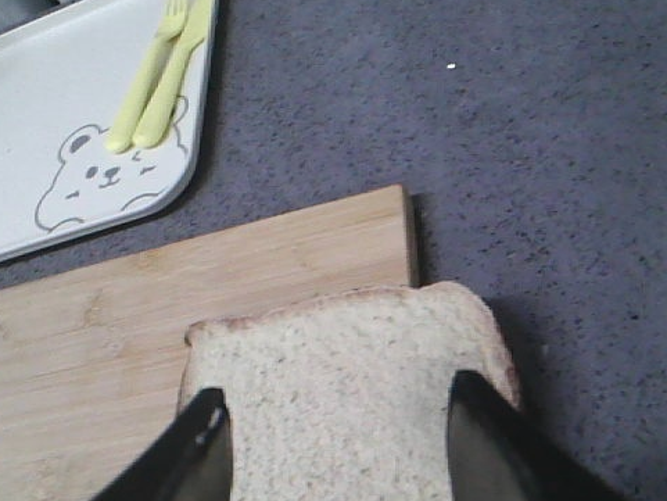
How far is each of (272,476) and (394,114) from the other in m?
0.213

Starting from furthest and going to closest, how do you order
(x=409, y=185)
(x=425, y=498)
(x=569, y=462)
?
(x=409, y=185) → (x=425, y=498) → (x=569, y=462)

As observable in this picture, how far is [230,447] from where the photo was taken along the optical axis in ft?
0.340

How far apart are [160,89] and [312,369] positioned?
0.279m

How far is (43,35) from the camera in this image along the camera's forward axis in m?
0.602

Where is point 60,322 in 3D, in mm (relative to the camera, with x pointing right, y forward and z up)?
(-145, 365, -38)

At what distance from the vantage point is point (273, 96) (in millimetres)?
435

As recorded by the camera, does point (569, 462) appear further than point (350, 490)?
No

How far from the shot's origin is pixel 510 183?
12.78 inches

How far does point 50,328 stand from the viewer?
0.365 meters

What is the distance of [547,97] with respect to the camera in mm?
347

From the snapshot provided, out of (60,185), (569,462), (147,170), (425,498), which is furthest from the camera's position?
(60,185)

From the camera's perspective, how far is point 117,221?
0.405 m

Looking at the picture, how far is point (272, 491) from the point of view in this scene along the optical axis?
0.252 m

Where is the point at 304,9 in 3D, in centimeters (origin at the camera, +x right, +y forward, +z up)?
(-2.1, 48.0, 17.0)

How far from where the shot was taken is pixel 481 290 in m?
0.299

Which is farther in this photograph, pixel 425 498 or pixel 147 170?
pixel 147 170

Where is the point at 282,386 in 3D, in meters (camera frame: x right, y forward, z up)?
(-0.021, 0.274, -0.054)

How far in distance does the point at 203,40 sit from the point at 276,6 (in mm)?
59

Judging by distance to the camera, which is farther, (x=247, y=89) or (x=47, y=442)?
(x=247, y=89)

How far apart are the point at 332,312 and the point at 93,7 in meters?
0.436

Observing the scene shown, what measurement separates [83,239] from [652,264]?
12.61 inches

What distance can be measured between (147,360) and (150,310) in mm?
29
